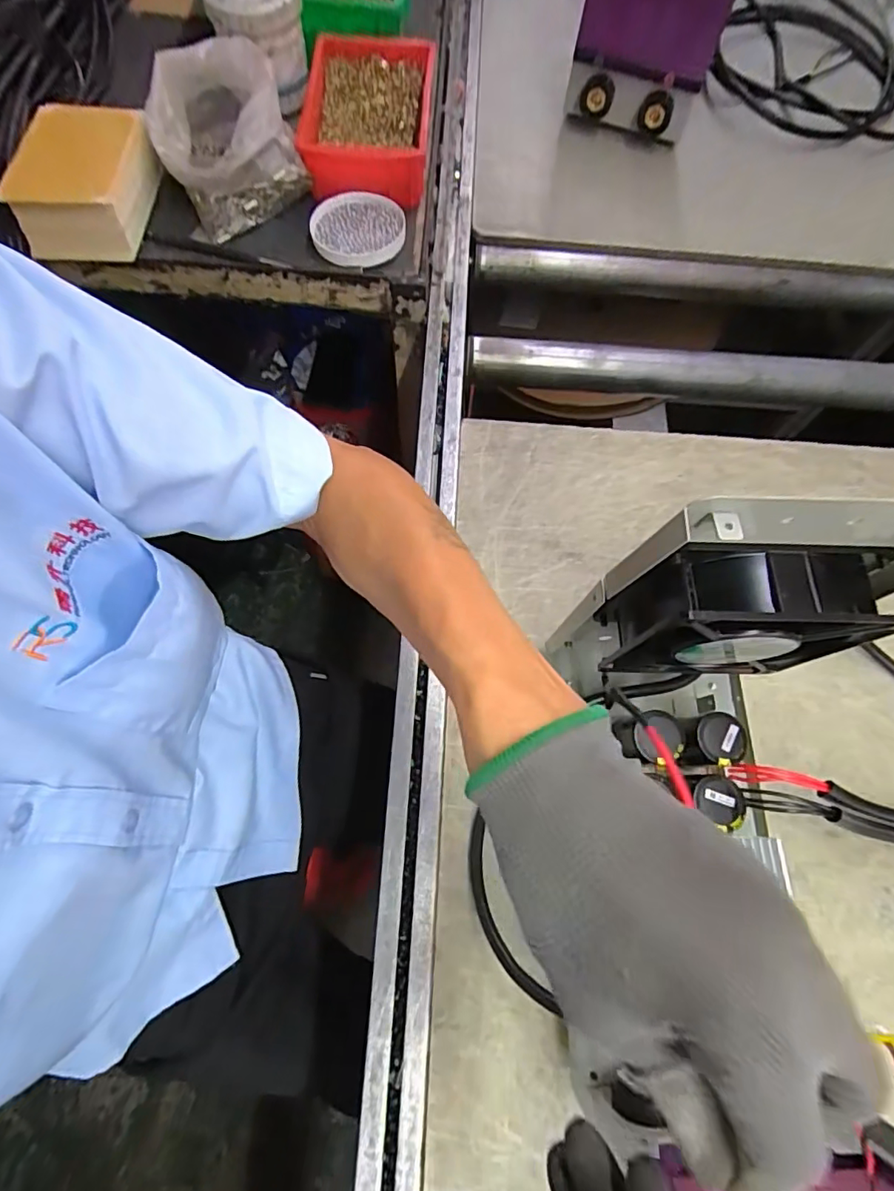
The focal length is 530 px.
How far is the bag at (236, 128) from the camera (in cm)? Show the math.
Edges: (189, 45), (252, 229)
Physical span ≈ 19.9 cm
Span in pixels = √((252 − 189)² + (229 − 45)²) = 194 px
Depth = focal length × physical span ÷ span in pixels = 530 × 19.9 ÷ 194 = 54.4 cm
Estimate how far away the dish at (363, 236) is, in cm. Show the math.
Edges: (309, 231), (406, 231)
Physical span ≈ 10.5 cm
Span in pixels = 406 − 309 = 97 px
Depth = focal length × physical span ÷ span in pixels = 530 × 10.5 ÷ 97 = 57.4 cm
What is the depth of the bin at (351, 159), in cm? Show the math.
Edges: (402, 38), (403, 210)
Physical span ≈ 19.0 cm
Span in pixels = √((403 − 402)² + (210 − 38)²) = 172 px
Depth = focal length × physical span ÷ span in pixels = 530 × 19.0 ÷ 172 = 58.5 cm
